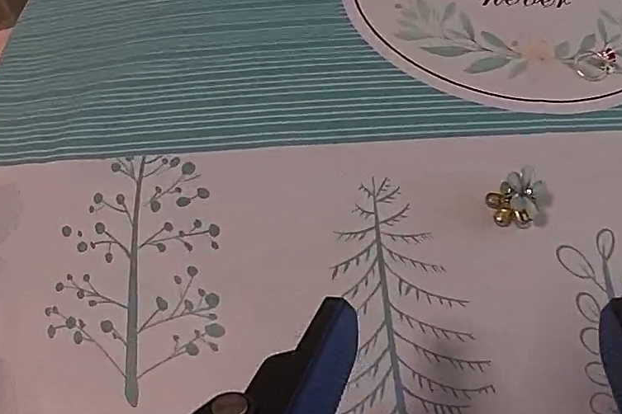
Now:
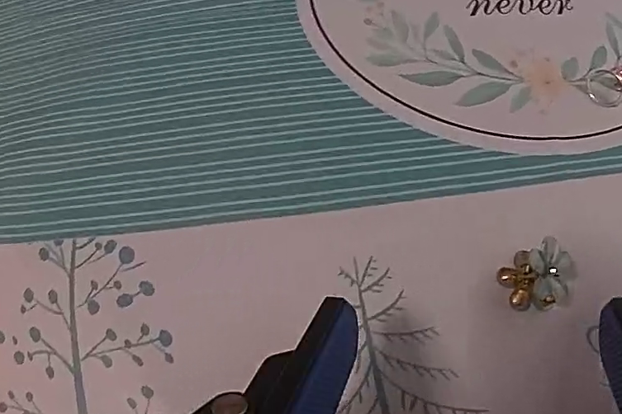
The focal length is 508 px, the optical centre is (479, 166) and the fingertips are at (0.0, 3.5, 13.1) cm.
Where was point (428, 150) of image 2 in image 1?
[439, 103]
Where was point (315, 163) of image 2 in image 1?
[347, 107]
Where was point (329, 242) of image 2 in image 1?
[353, 165]
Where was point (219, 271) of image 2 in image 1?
[263, 182]
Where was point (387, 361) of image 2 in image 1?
[391, 255]
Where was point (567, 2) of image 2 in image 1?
out of view
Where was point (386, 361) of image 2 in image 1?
[390, 255]
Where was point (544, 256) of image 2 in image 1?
[521, 179]
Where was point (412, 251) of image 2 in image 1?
[419, 175]
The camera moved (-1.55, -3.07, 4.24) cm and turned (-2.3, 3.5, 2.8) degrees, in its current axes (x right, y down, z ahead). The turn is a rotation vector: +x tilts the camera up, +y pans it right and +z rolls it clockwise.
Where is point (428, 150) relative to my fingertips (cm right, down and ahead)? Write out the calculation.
Match in image 1: (439, 103)
Lens distortion: small
Corrected for the turn = (439, 103) rotated by (2.3, -3.5, -2.8) degrees = (404, 84)
Disparity in y = 84 - 150 = -66 px
Pixels from centre = 84 - 166 = -82 px
Depth = (focal length · move down - pixels from centre · move ahead) / disparity = (508 · (-3.07) - (-82) · 4.24) / (-66) = (-1559.56 - (-347.68)) / (-66) = -1211.88 / (-66) = 18.4 cm
Right of the camera = (x - centre x) · depth / focal length = (428 - 479) · 18.4 / 508 = -1.8 cm
Down from the camera = (y - centre y) · depth / focal length = (150 - 166) · 18.4 / 508 = -0.6 cm
From the fingertips = (right, down, depth) - fingertips = (-1.8, -0.6, 18.4) - (0.0, 3.5, 13.1) = (-1.8, -4.1, 5.3) cm
Would closing now pinch that exact spot? no
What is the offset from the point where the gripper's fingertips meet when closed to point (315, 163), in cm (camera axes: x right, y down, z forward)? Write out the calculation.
Match in image 1: (347, 107)
Lens distortion: small
Corrected for the turn = (347, 107) rotated by (2.3, -3.5, -2.8) degrees = (309, 92)
Disparity in y = 92 - 163 = -71 px
Pixels from centre = 92 - 166 = -74 px
Depth = (focal length · move down - pixels from centre · move ahead) / disparity = (508 · (-3.07) - (-74) · 4.24) / (-71) = (-1559.56 - (-313.76)) / (-71) = -1245.8 / (-71) = 17.5 cm
Right of the camera ≈ -5.9 cm
Down from the camera ≈ -0.1 cm
From the fingertips = (right, down, depth) - fingertips = (-5.9, -0.1, 17.5) - (0.0, 3.5, 13.1) = (-5.9, -3.6, 4.4) cm
Would closing now pinch that exact spot? no
